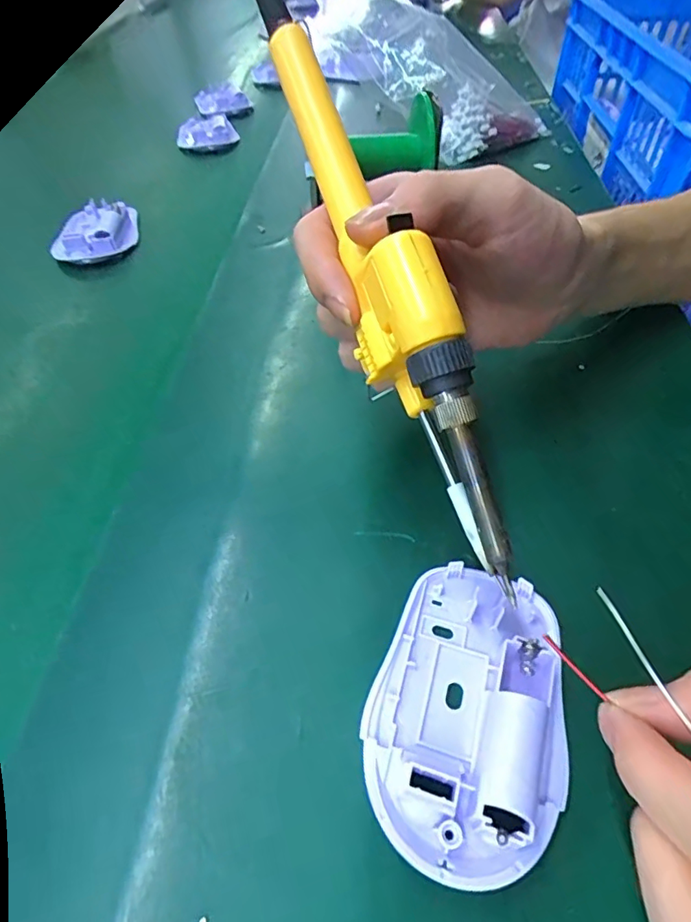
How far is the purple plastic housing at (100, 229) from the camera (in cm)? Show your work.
Opposite edges: (53, 241), (139, 240)
Physical span ≈ 6.7 cm
Span in the image = √((139 − 53)² + (241 − 240)²) = 86 px
Focal length ≈ 510 px
Distance = focal length × physical span ÷ span in the image = 510 × 6.7 ÷ 86 = 39.7 cm
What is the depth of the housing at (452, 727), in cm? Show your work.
Opposite edges: (452, 562), (475, 893)
Physical span ≈ 10.8 cm
Span in the image = √((475 − 452)² + (893 − 562)²) = 332 px
Distance = focal length × physical span ÷ span in the image = 510 × 10.8 ÷ 332 = 16.6 cm
